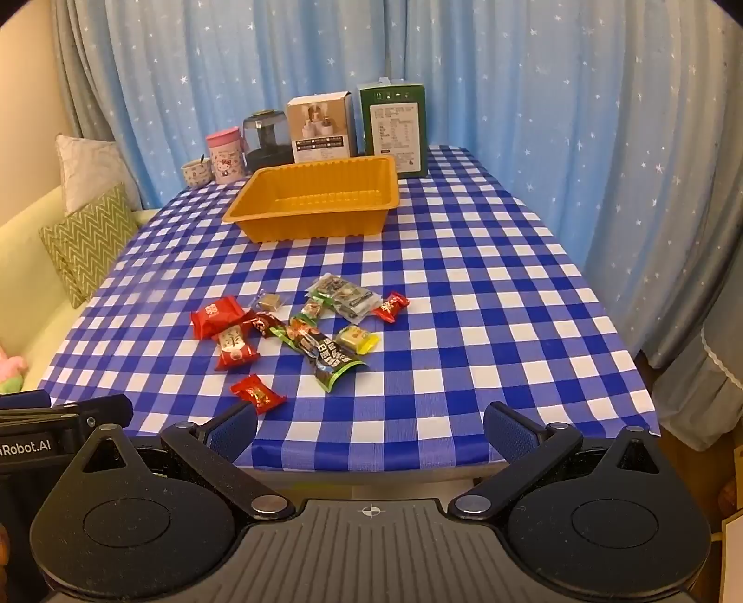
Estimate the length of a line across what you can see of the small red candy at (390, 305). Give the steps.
Physical size ≈ 3.5 cm
Edges: (381, 318), (400, 294)
Apparent size = √((400 - 381)² + (318 - 294)²) = 31 px
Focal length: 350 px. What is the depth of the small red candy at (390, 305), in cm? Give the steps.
Distance = focal length · physical size / apparent size = 350 · 3.5 / 31 = 39.5 cm
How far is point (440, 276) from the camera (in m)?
0.438
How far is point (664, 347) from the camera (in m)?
1.005
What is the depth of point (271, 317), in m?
0.391
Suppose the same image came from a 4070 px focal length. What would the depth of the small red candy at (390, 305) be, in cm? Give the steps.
Distance = focal length · physical size / apparent size = 4070 · 3.5 / 31 = 459.5 cm
